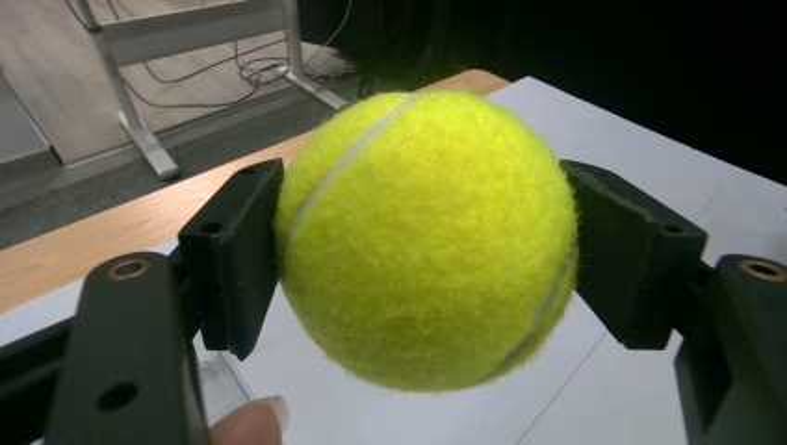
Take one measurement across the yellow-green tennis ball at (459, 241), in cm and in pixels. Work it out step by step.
Actual size ≈ 6.8 cm
Opposite edges: (277, 241), (576, 241)
Size in pixels = 576 - 277 = 299 px
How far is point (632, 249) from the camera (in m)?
0.081
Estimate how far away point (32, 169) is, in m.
1.381
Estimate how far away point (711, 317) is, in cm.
7.0
